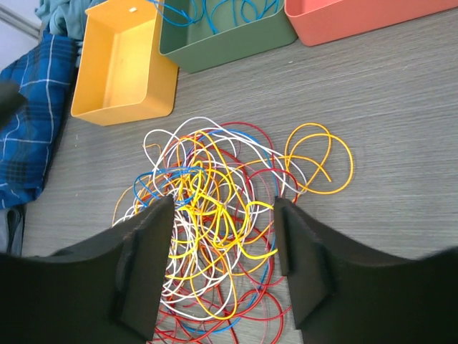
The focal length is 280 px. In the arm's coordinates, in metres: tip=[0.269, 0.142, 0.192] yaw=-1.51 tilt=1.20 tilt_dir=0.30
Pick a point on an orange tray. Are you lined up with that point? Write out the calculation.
Orange tray: pixel (320, 21)
Where the gripper would land if lowered vertically: (315, 225)
Gap right in the picture ≈ 0.034 m
Gap up in the picture ≈ 0.204 m
Picture right, in the arm's axes = (cos(yaw), sin(yaw)) = (cos(-1.51), sin(-1.51)) = (0.061, -0.998)
Picture up, in the arm's axes = (-sin(yaw), cos(yaw)) = (0.998, 0.061)
Move = gap right * picture right + gap up * picture up = 0.034 * (0.061, -0.998) + 0.204 * (0.998, 0.061) = (0.206, -0.021) m
Goal = tip + move = (0.269, 0.142) + (0.206, -0.021) = (0.475, 0.121) m
Distance to move = sqrt(0.206^2 + (-0.021)^2) = 0.207 m
Lined up (within 0.02 m)? 0.207 >= 0.02, so no
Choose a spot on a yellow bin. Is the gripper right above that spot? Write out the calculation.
Yellow bin: pixel (126, 82)
Where the gripper would land if lowered vertically: (315, 225)
Gap right in the picture ≈ -0.313 m
Gap up in the picture ≈ 0.261 m
Picture right, in the arm's axes = (cos(yaw), sin(yaw)) = (cos(-1.51), sin(-1.51)) = (0.061, -0.998)
Picture up, in the arm's axes = (-sin(yaw), cos(yaw)) = (0.998, 0.061)
Move = gap right * picture right + gap up * picture up = -0.313 * (0.061, -0.998) + 0.261 * (0.998, 0.061) = (0.241, 0.328) m
Goal = tip + move = (0.269, 0.142) + (0.241, 0.328) = (0.510, 0.470) m
Distance to move = sqrt(0.241^2 + 0.328^2) = 0.407 m
Lined up (within 0.02 m)? 0.407 >= 0.02, so no
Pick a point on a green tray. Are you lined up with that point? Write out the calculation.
Green tray: pixel (193, 46)
Where the gripper would land if lowered vertically: (315, 225)
Gap right in the picture ≈ -0.119 m
Gap up in the picture ≈ 0.224 m
Picture right, in the arm's axes = (cos(yaw), sin(yaw)) = (cos(-1.51), sin(-1.51)) = (0.061, -0.998)
Picture up, in the arm's axes = (-sin(yaw), cos(yaw)) = (0.998, 0.061)
Move = gap right * picture right + gap up * picture up = -0.119 * (0.061, -0.998) + 0.224 * (0.998, 0.061) = (0.216, 0.132) m
Goal = tip + move = (0.269, 0.142) + (0.216, 0.132) = (0.485, 0.274) m
Distance to move = sqrt(0.216^2 + 0.132^2) = 0.253 m
Lined up (within 0.02 m)? 0.253 >= 0.02, so no
